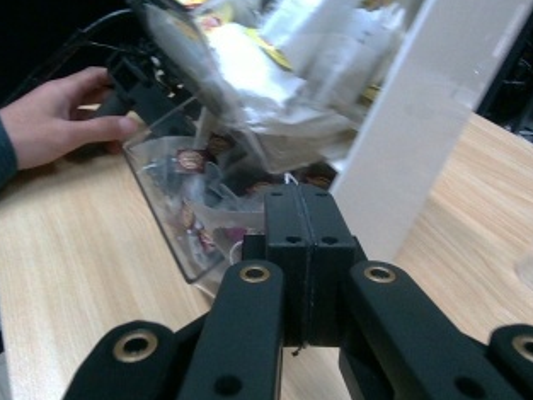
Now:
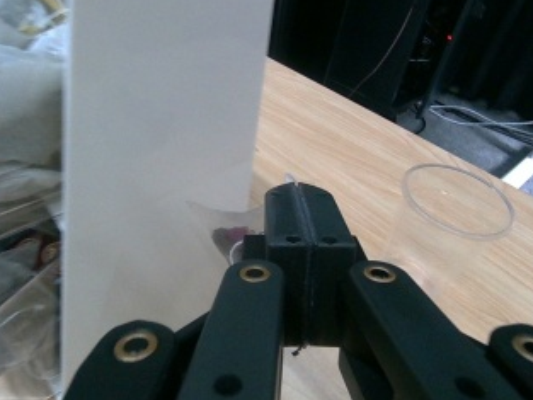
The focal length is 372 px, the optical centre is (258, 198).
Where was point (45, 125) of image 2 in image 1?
[365, 81]
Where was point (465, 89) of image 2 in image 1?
out of view
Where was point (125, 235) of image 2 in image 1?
[368, 183]
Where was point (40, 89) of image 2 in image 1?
[378, 53]
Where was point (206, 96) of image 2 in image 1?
[463, 75]
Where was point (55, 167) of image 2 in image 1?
[350, 116]
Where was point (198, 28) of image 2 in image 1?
[485, 17]
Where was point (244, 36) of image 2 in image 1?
[504, 28]
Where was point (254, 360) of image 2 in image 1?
on the gripper
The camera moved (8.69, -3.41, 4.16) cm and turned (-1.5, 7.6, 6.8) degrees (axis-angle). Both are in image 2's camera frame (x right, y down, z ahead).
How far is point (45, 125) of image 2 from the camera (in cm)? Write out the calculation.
In image 1: (365, 81)
Lens distortion: small
With the camera's turn undone = (365, 81) rotated by (1.5, -7.6, -6.8) degrees = (299, 65)
Parallax in x = 299 - 45 = 254 px
Pixels from centre = 299 - 258 = 41 px
Depth = (focal length · move right - pixels from centre · move ahead) / parallax = (372 · 8.69 - 41 · 4.16) / 254 = (3232.68 - 170.56) / 254 = 3062.12 / 254 = 12.1 cm
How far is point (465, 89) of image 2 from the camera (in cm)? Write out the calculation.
In image 1: out of view, so can't triangulate
Depth by eye ≈ 195.2 cm
